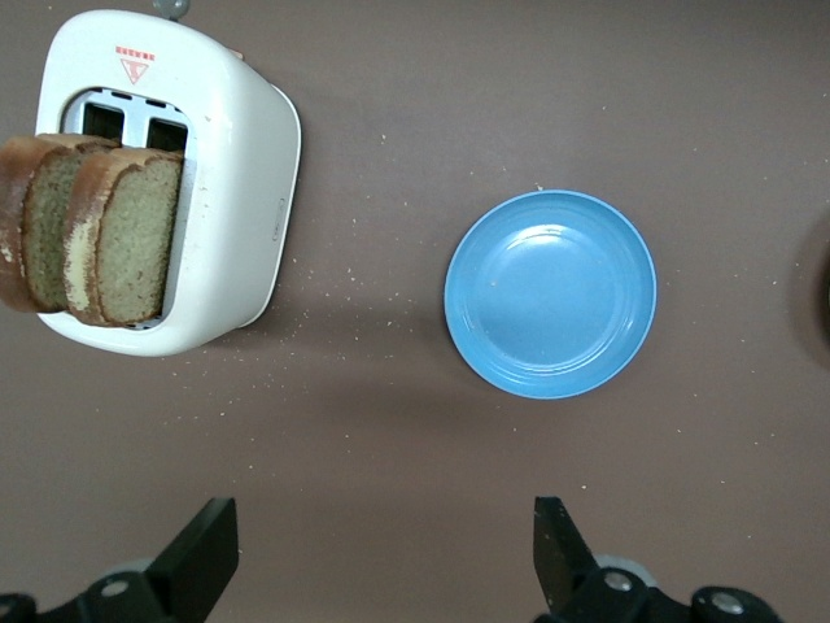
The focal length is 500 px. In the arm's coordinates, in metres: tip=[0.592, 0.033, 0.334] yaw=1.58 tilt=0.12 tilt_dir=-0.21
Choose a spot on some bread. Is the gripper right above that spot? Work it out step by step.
Bread: pixel (39, 165)
Where the gripper would land: (417, 310)
Offset right in the image ≈ -0.189 m
Offset up in the image ≈ 0.122 m
Image right, in the arm's axes = (cos(yaw), sin(yaw)) = (cos(1.58), sin(1.58)) = (-0.009, 1.000)
Image up, in the arm's axes = (-sin(yaw), cos(yaw)) = (-1.000, -0.009)
Move = offset right × image right + offset up × image up = -0.189 × (-0.009, 1.000) + 0.122 × (-1.000, -0.009) = (-0.120, -0.190) m
Goal = tip + move = (0.592, 0.033) + (-0.120, -0.190) = (0.472, -0.157) m
Length of the move = √((-0.120)² + (-0.190)²) = 0.225 m
Lined up (within 0.02 m)? 0.225 ≥ 0.02, so no
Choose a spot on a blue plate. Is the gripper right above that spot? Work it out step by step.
Blue plate: pixel (551, 288)
Where the gripper would land: (417, 310)
Offset right in the image ≈ 0.130 m
Offset up in the image ≈ 0.021 m
Image right, in the arm's axes = (cos(yaw), sin(yaw)) = (cos(1.58), sin(1.58)) = (-0.009, 1.000)
Image up, in the arm's axes = (-sin(yaw), cos(yaw)) = (-1.000, -0.009)
Move = offset right × image right + offset up × image up = 0.130 × (-0.009, 1.000) + 0.021 × (-1.000, -0.009) = (-0.022, 0.130) m
Goal = tip + move = (0.592, 0.033) + (-0.022, 0.130) = (0.570, 0.163) m
Length of the move = √((-0.022)² + 0.130²) = 0.132 m
Lined up (within 0.02 m)? 0.132 ≥ 0.02, so no
